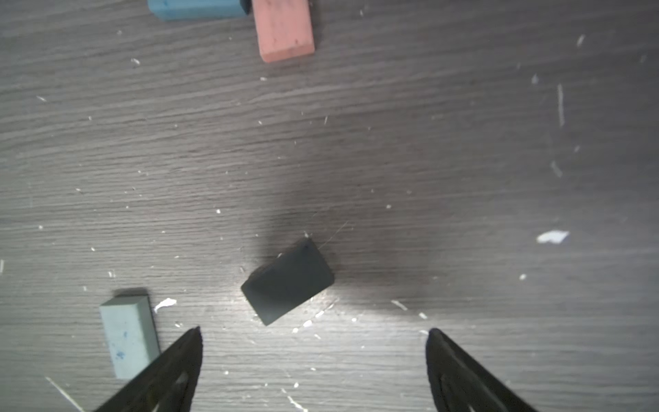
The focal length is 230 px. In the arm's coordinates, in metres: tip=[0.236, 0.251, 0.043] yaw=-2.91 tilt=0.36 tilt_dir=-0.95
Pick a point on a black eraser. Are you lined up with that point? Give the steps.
Black eraser: at (285, 282)
Spot straight below the gripper: (328, 298)
Offset right in the image ≈ -0.021 m
Offset up in the image ≈ 0.012 m
Image right, in the arm's axes = (cos(yaw), sin(yaw)) = (cos(-2.91), sin(-2.91)) = (-0.973, -0.230)
Image up, in the arm's axes = (-sin(yaw), cos(yaw)) = (0.230, -0.973)
Move = offset right × image right + offset up × image up = -0.021 × (-0.973, -0.230) + 0.012 × (0.230, -0.973) = (0.023, -0.007) m
New position = tip + move = (0.236, 0.251) + (0.023, -0.007) = (0.259, 0.244) m
Length of the move = √(0.023² + (-0.007)²) = 0.024 m
Lined up (within 0.02 m)? 0.024 ≥ 0.02, so no
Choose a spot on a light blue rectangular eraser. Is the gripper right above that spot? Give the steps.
Light blue rectangular eraser: at (131, 339)
Spot straight below the gripper: (328, 298)
Offset right in the image ≈ -0.111 m
Offset up in the image ≈ -0.025 m
Image right, in the arm's axes = (cos(yaw), sin(yaw)) = (cos(-2.91), sin(-2.91)) = (-0.973, -0.230)
Image up, in the arm's axes = (-sin(yaw), cos(yaw)) = (0.230, -0.973)
Move = offset right × image right + offset up × image up = -0.111 × (-0.973, -0.230) + (-0.025) × (0.230, -0.973) = (0.102, 0.050) m
New position = tip + move = (0.236, 0.251) + (0.102, 0.050) = (0.338, 0.301) m
Length of the move = √(0.102² + 0.050²) = 0.114 m
Lined up (within 0.02 m)? 0.114 ≥ 0.02, so no
